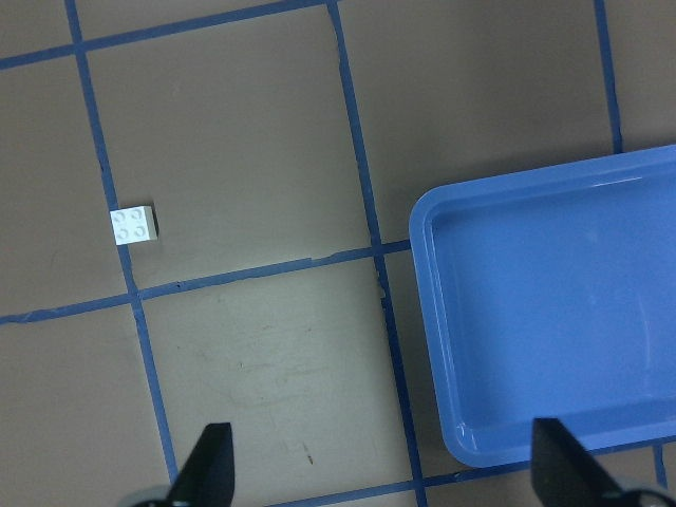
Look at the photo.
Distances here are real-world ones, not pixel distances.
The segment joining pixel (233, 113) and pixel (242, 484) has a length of fourteen inches.
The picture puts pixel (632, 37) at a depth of eighteen inches.
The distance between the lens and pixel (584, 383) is nineteen inches.
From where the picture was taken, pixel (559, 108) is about eighteen inches away.
